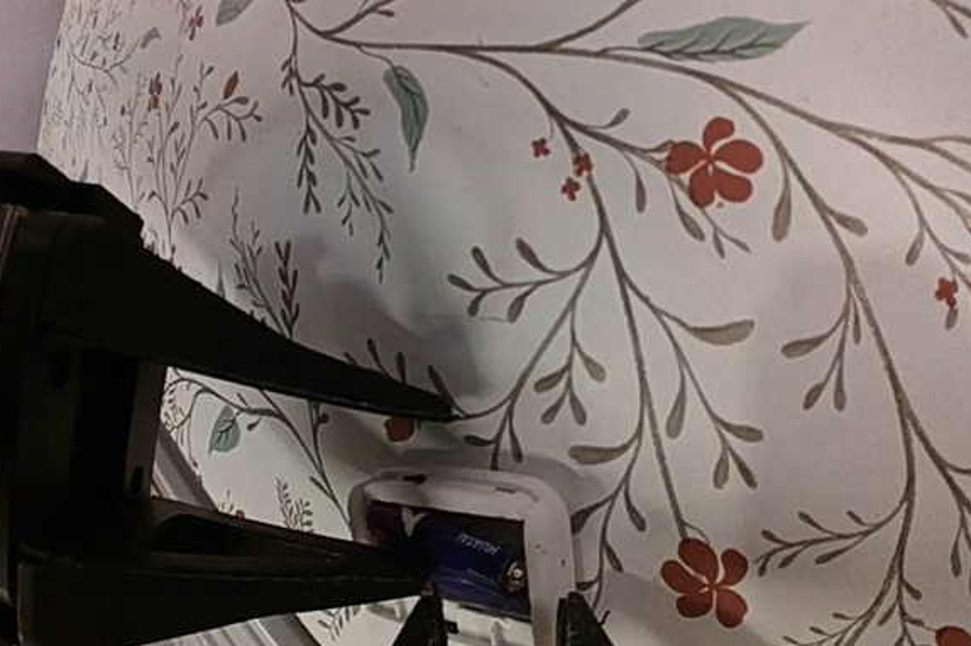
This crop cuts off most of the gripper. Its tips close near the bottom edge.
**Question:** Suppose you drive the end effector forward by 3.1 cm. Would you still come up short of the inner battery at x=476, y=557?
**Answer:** Nope.

